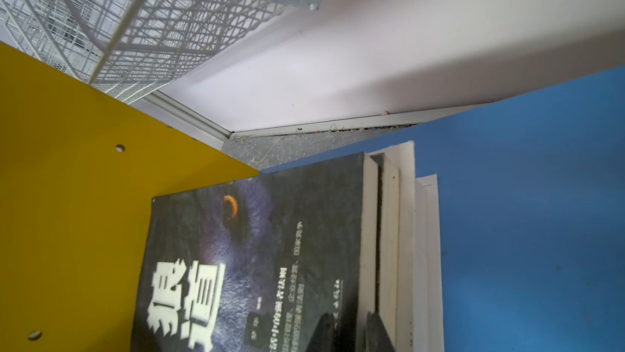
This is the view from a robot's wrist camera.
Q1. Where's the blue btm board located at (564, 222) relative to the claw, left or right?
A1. right

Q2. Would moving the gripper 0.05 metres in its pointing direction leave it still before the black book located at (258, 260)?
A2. No

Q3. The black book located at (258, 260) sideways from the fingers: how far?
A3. It's 0.05 metres left.

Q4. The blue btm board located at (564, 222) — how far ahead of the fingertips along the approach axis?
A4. 0.04 metres ahead.

